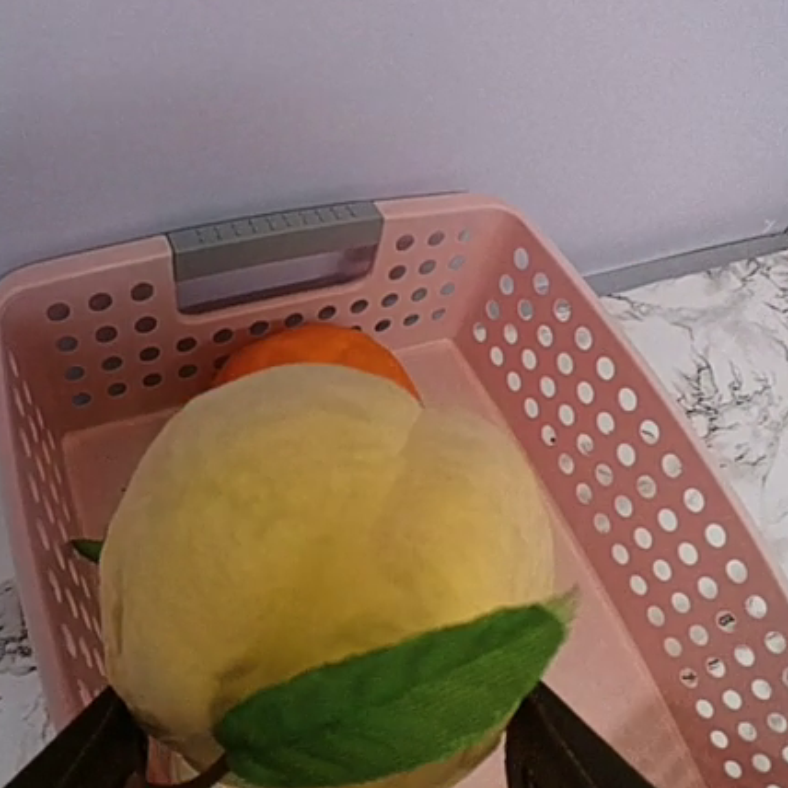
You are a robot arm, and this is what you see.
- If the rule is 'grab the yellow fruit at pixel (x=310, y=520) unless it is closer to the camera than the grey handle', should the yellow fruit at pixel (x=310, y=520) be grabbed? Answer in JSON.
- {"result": "no"}
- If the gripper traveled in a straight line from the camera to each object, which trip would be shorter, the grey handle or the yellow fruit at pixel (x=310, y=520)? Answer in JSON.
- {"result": "the yellow fruit"}
